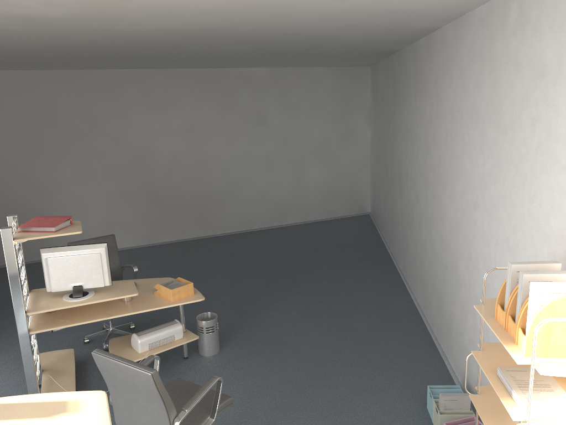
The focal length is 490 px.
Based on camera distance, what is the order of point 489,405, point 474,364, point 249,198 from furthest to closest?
point 249,198 > point 474,364 > point 489,405

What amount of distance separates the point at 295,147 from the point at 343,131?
1.09 meters

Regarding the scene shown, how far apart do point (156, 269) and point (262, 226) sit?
2.64 meters

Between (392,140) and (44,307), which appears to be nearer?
(44,307)

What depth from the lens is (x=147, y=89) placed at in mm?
8124

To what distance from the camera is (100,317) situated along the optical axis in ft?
13.1

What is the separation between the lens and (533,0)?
8.60 ft

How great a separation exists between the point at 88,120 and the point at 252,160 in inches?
114

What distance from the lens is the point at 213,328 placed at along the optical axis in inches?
194

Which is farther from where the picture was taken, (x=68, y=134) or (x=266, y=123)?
(x=266, y=123)

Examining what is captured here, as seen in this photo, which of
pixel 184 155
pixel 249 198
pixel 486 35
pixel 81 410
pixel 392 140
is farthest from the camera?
pixel 249 198

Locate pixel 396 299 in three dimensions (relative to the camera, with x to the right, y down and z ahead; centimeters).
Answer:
(138, 105, 594)

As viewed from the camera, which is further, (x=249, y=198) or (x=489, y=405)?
(x=249, y=198)

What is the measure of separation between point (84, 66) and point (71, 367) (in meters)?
4.58

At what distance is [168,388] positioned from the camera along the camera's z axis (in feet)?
10.8

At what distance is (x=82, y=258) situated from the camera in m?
4.00

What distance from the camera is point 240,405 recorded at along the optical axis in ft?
13.1

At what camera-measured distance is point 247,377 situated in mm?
4385

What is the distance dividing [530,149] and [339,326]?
3129 mm

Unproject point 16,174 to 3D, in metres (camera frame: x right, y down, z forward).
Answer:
(-4.12, -0.60, 7.60)

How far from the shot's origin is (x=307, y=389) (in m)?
4.17

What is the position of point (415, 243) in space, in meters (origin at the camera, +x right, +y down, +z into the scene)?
(1.58, 0.37, 5.81)

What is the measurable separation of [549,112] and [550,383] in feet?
4.28
